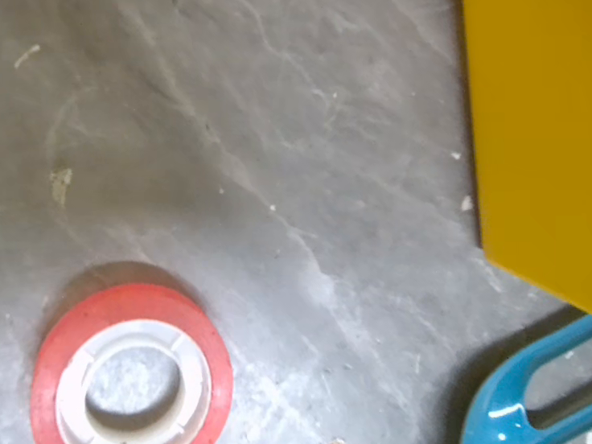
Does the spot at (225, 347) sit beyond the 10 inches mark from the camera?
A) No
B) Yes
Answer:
A
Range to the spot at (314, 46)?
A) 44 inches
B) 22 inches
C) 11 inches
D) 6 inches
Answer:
D
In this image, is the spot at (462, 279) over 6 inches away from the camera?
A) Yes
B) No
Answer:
A
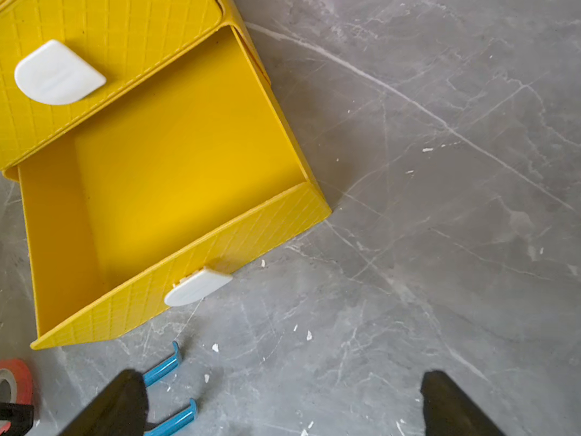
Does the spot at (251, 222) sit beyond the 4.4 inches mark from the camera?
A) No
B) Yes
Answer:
B
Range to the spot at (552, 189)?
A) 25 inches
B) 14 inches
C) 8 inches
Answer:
C
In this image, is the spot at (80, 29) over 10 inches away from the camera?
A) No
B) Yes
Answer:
A
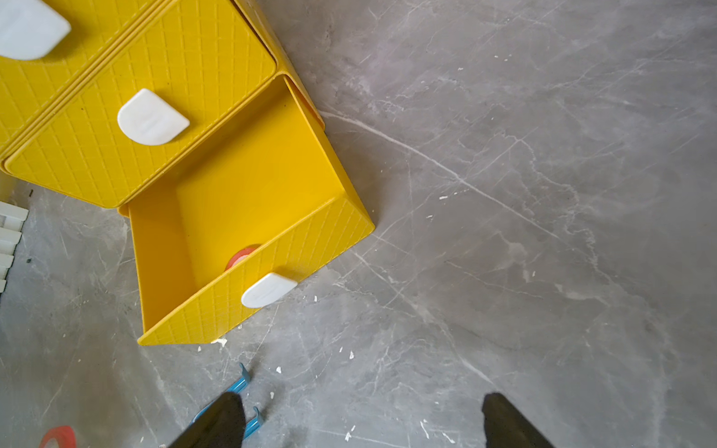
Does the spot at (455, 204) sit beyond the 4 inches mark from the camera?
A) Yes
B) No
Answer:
A
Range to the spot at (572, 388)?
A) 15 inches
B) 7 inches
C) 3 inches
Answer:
B
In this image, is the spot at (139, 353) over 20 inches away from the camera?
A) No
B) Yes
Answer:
A
